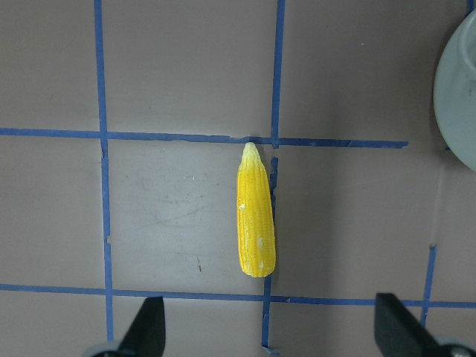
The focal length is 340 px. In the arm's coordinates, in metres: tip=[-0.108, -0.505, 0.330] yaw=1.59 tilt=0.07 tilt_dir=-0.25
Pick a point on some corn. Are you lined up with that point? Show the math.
Corn: at (256, 251)
Spot straight below the gripper: (253, 184)
Offset right in the picture: about 0.003 m
Offset up in the picture: about -0.088 m
Picture right, in the arm's axes = (cos(yaw), sin(yaw)) = (cos(1.59), sin(1.59)) = (-0.019, 1.000)
Picture up, in the arm's axes = (-sin(yaw), cos(yaw)) = (-1.000, -0.019)
Move = offset right * picture right + offset up * picture up = 0.003 * (-0.019, 1.000) + (-0.088) * (-1.000, -0.019) = (0.088, 0.005) m
Target = tip + move = (-0.108, -0.505) + (0.088, 0.005) = (-0.020, -0.500) m
Distance to move = sqrt(0.088^2 + 0.005^2) = 0.088 m
Lined up (within 0.02 m)? 0.088 >= 0.02, so no
